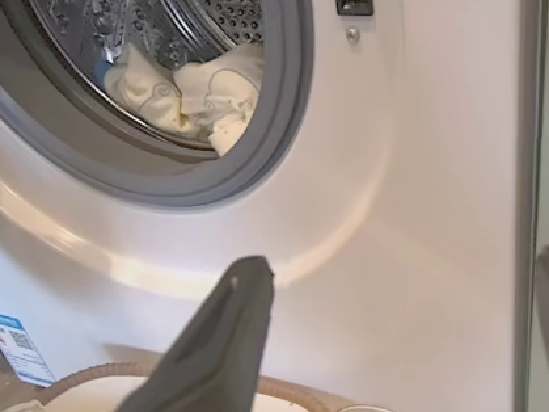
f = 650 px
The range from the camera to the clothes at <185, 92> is 57.7 cm.
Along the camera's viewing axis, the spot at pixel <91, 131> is 57.7 cm out.
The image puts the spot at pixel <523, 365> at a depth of 44.1 cm.
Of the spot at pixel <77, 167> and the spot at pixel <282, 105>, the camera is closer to the spot at pixel <282, 105>.
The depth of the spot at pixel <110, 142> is 57.4 cm.
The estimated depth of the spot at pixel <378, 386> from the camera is 51.9 cm.
